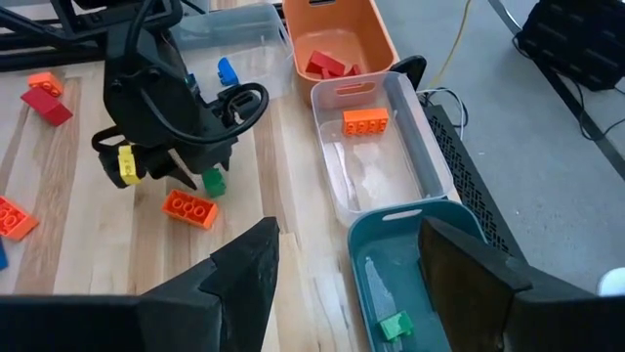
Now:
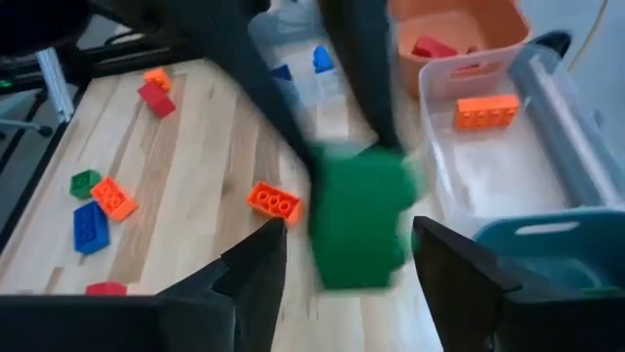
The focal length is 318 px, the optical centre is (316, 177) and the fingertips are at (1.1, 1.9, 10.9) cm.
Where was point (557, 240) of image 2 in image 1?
[410, 222]
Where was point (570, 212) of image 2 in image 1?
[418, 202]
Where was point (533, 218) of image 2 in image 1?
[393, 208]
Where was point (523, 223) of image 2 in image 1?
[387, 212]
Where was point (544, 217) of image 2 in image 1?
[401, 207]
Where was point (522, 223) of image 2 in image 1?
[384, 214]
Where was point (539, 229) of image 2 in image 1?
[397, 215]
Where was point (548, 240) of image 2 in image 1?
[402, 223]
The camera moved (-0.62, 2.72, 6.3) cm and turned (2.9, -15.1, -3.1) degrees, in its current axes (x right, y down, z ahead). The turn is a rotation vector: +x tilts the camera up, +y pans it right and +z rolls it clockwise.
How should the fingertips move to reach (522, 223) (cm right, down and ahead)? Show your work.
In image 1: (384, 214)
Lens distortion: small
With the camera's turn undone = (384, 214) rotated by (-2.9, 15.1, 3.1) degrees = (477, 241)
Disparity in x = 477 - 522 = -45 px
Pixels from centre = 477 - 316 = 161 px
Depth = (focal length * move right - pixels from centre * move ahead) / disparity = (318 * (-0.62) - 161 * 6.3) / (-45) = (-197.16 - 1014.3) / (-45) = -1211.46 / (-45) = 26.9 cm
Right of the camera: about 17.7 cm
Down from the camera: about 3.9 cm
Offset = (right, down, depth) - fingertips = (17.7, 3.9, 26.9) - (1.1, 1.9, 10.9) = (16.6, 2.0, 16.0) cm
Would closing now pinch that exact spot? no
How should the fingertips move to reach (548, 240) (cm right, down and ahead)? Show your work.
In image 1: (402, 223)
Lens distortion: small
With the camera's turn undone = (402, 223) rotated by (-2.9, 15.1, 3.1) degrees = (499, 254)
Disparity in x = 499 - 548 = -49 px
Pixels from centre = 499 - 316 = 183 px
Depth = (focal length * move right - pixels from centre * move ahead) / disparity = (318 * (-0.62) - 183 * 6.3) / (-49) = (-197.16 - 1152.9) / (-49) = -1350.06 / (-49) = 27.6 cm
Right of the camera: about 20.4 cm
Down from the camera: about 5.5 cm
Offset = (right, down, depth) - fingertips = (20.4, 5.5, 27.6) - (1.1, 1.9, 10.9) = (19.3, 3.6, 16.7) cm
Would closing now pinch that exact spot? no
